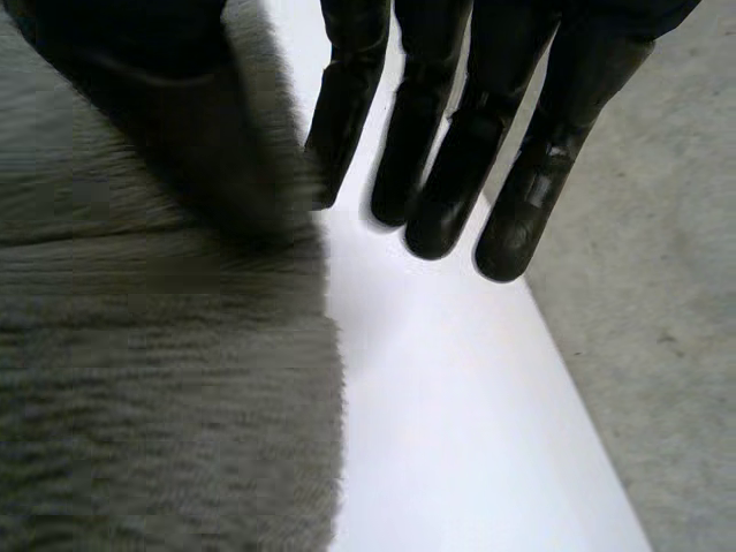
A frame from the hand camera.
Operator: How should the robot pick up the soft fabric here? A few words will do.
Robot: Pinch its edge gently and lift slowly.
Operator: Would you say pixel [619, 411] or the point near [460, 402] is farther from the camera?
Robot: pixel [619, 411]
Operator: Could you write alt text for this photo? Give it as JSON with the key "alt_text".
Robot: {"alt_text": "Black robotic fingers reach over a gray ribbed cloth lying on a white surface, with a mottled gray floor to the right."}
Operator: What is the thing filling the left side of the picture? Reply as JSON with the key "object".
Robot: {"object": "gray ribbed, fuzzy-looking cloth, possibly a towel"}
